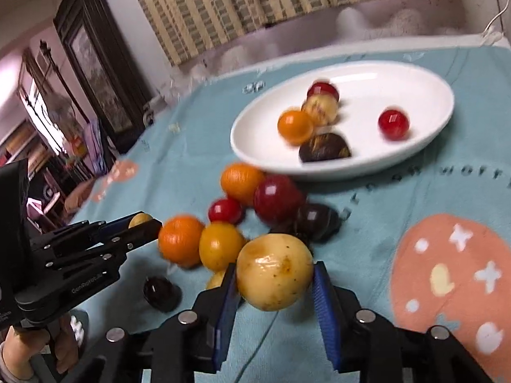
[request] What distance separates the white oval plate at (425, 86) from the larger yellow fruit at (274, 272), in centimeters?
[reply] Roughly 28.0 cm.
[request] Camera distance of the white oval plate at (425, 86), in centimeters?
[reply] Roughly 23.8 cm.
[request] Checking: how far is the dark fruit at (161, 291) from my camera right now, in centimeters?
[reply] Roughly 17.7 cm.
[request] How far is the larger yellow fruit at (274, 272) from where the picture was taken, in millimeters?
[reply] Roughly 103 mm.
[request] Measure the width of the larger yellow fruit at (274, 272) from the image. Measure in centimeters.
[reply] Roughly 3.5 cm.
